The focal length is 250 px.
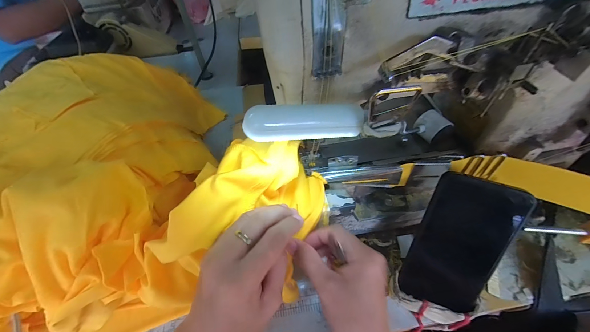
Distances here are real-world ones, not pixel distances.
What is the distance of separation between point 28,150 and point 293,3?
35.9 centimetres

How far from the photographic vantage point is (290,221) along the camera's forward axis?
216mm

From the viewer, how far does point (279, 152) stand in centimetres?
25.2

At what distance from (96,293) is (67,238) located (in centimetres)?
6.1

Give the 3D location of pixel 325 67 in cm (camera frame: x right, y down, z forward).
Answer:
(2.1, -6.7, 17.1)

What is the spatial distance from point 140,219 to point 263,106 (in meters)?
0.20

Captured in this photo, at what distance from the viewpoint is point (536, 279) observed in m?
0.32

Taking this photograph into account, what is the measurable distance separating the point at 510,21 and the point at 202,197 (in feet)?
0.85

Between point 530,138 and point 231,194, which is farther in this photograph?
point 530,138

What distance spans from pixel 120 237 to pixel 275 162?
0.593ft

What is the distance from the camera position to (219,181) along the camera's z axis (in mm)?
226

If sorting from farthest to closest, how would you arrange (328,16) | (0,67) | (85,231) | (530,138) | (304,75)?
(0,67) → (530,138) → (85,231) → (304,75) → (328,16)

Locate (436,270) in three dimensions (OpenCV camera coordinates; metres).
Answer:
(0.164, 0.121, 0.291)

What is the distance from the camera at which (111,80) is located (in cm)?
42.2

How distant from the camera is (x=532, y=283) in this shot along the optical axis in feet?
1.04

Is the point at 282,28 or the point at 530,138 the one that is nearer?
the point at 282,28

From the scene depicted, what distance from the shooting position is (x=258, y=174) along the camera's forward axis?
0.776 ft

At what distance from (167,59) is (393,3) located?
83.8 centimetres

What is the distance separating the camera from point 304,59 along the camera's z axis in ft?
0.54

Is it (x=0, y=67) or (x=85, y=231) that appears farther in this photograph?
(x=0, y=67)

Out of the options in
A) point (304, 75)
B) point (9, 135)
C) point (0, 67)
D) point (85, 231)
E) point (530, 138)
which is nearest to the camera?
point (304, 75)

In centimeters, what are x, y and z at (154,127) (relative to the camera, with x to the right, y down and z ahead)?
(-19.5, -5.3, 35.0)

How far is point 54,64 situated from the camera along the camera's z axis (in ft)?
1.44
